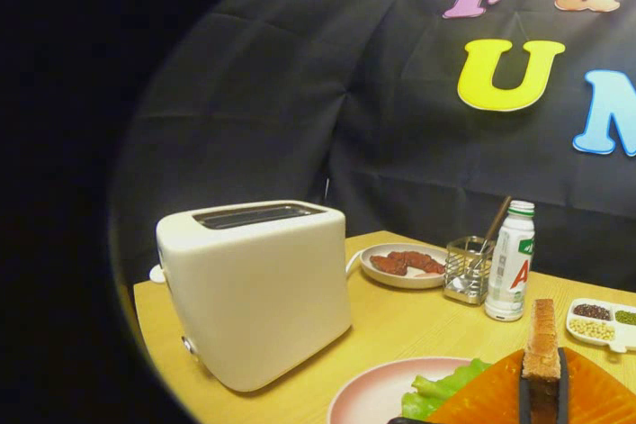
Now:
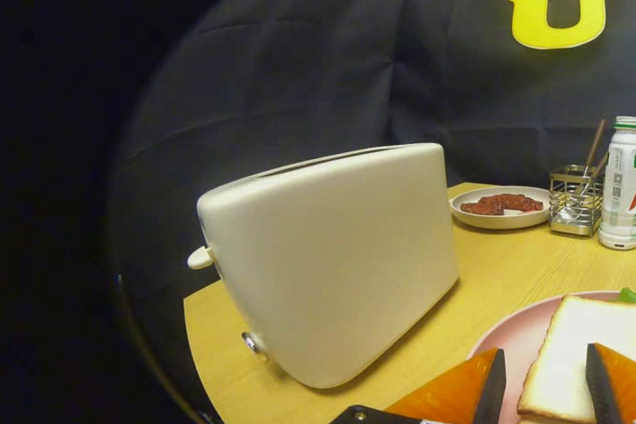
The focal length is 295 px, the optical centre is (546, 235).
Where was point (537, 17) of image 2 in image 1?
[484, 73]
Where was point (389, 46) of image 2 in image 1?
[350, 75]
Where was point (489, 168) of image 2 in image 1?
[409, 219]
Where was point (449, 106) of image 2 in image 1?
[384, 151]
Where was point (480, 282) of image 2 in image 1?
[370, 332]
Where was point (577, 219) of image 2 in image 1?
[467, 288]
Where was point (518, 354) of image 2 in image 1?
[383, 402]
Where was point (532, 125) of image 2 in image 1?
[453, 184]
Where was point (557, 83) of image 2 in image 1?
[484, 146]
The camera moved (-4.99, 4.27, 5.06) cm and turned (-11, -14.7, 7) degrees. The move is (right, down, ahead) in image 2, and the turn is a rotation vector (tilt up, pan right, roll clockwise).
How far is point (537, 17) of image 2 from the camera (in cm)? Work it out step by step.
Match in image 1: (484, 73)
Lens distortion: too large to triangulate
Depth: about 63.8 cm
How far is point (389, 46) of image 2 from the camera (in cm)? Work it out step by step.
Match in image 1: (350, 75)
Lens distortion: too large to triangulate
Depth: about 76.6 cm
